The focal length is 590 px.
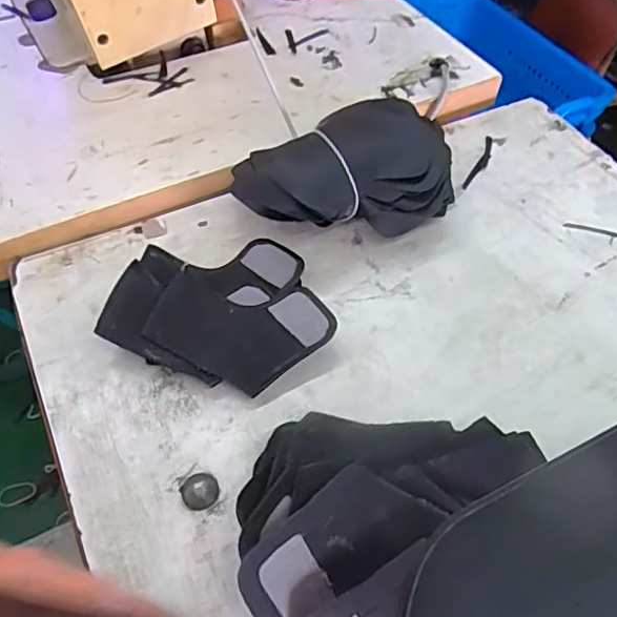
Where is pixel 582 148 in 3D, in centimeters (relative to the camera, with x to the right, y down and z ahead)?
(28.0, -16.3, 60.4)

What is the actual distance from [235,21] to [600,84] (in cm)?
105.3

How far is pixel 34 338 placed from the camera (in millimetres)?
446

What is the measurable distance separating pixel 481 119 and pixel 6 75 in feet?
1.650

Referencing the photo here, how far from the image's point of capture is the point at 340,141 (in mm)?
522

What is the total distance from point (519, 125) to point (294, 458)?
0.457 metres

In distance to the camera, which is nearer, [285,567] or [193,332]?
[285,567]

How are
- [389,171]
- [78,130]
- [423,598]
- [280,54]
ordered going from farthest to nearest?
[280,54]
[78,130]
[389,171]
[423,598]

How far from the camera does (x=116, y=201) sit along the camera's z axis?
0.507m

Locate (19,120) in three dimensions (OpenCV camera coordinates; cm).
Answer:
(-27.8, -18.1, 57.0)

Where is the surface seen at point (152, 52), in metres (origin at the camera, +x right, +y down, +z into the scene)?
(-0.167, -0.276, 0.637)

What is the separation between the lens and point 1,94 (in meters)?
0.598

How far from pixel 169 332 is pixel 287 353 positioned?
8.8 centimetres

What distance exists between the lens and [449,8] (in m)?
1.565

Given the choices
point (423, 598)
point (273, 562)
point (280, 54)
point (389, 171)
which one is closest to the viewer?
point (423, 598)

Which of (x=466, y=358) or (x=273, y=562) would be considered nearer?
(x=273, y=562)

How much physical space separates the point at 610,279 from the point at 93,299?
0.425 metres

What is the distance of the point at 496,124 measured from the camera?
2.057 feet

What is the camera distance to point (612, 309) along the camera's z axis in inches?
18.94

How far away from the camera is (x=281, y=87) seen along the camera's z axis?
0.617 m

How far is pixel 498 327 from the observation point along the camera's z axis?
466 millimetres

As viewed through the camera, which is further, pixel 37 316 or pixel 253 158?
pixel 253 158

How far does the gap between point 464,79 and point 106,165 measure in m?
0.386
